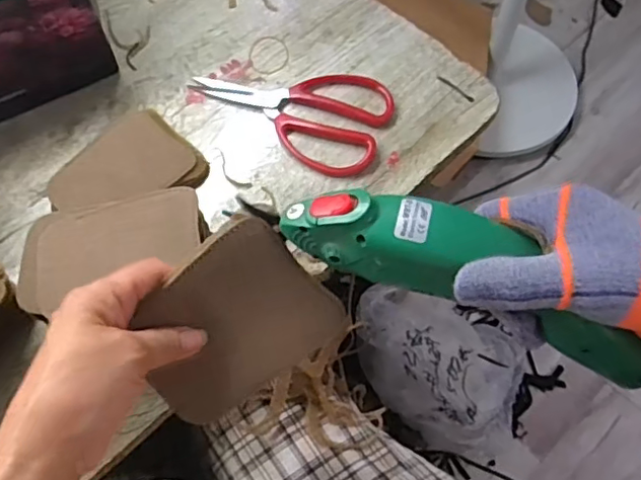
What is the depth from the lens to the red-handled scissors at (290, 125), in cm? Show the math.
Edge pixels: (188, 86), (386, 88)
Real size across the line of sight ≈ 18.3 cm
Apparent size = √((386 - 188)² + (88 - 86)²) = 198 px
Focal length ≈ 600 px
Distance from the camera = focal length × real size / apparent size = 600 × 18.3 / 198 = 55.5 cm
